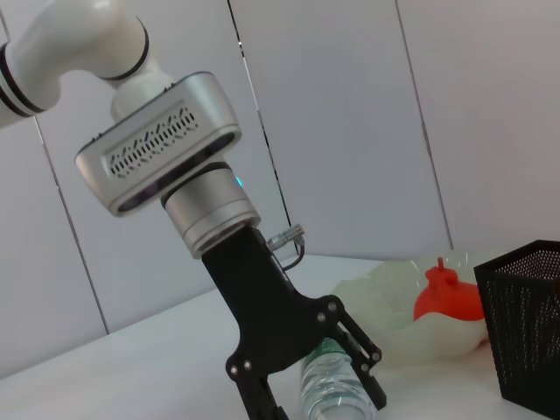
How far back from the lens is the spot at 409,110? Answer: 0.766 m
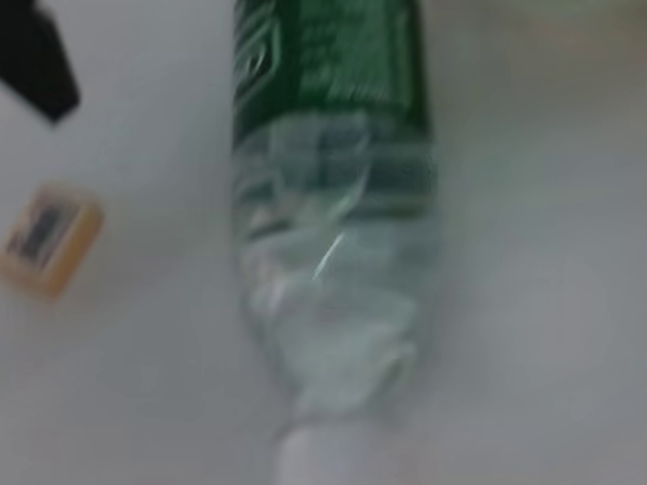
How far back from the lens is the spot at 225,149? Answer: 0.332 m
